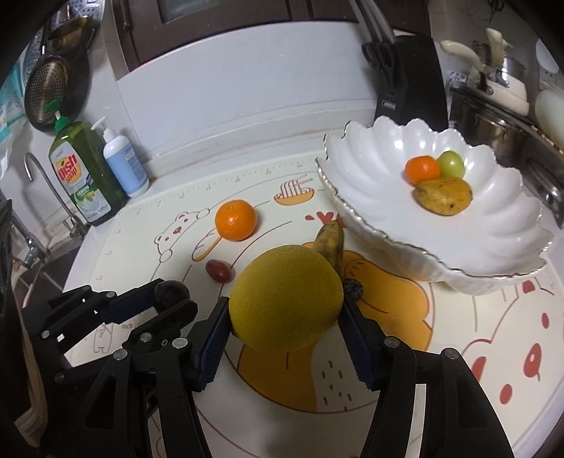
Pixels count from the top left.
Query: Find the depth of the white scalloped bowl at 471,239. Report lengths in inches. Roughly is fine.
Result: 7
Query: the tangerine at 235,217 how wide
Report lengths in inches. Roughly is fine.
Result: 2
